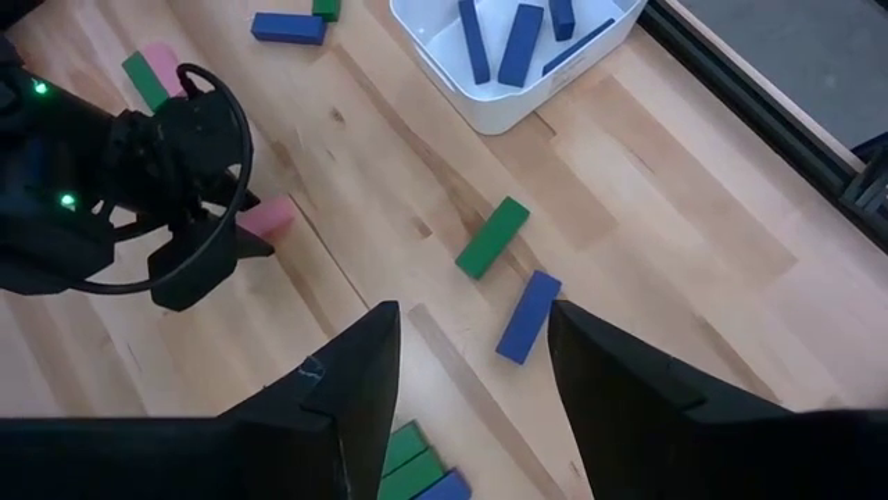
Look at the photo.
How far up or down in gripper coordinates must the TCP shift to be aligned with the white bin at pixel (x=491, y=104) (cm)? up by 3.6
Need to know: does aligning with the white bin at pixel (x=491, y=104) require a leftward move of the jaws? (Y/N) N.
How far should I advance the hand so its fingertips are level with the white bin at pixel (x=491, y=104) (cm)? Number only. 26.8
